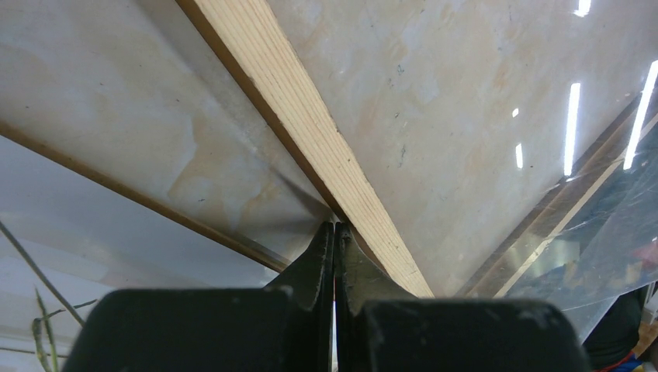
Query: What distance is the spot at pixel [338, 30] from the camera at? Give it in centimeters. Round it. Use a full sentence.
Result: Measured from the camera, the spot at pixel [338, 30] is 12 centimetres away.
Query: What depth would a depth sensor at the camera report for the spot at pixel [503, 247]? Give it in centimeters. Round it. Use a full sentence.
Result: The distance between the lens and the spot at pixel [503, 247] is 27 centimetres.
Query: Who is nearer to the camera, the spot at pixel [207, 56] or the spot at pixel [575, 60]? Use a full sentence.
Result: Comparing how far the spot at pixel [207, 56] and the spot at pixel [575, 60] are from the camera, the nearer is the spot at pixel [207, 56].
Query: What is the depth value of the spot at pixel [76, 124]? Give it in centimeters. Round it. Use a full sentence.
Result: Along the camera's viewing axis, the spot at pixel [76, 124] is 8 centimetres out.
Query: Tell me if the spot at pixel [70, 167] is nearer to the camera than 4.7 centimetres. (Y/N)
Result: N
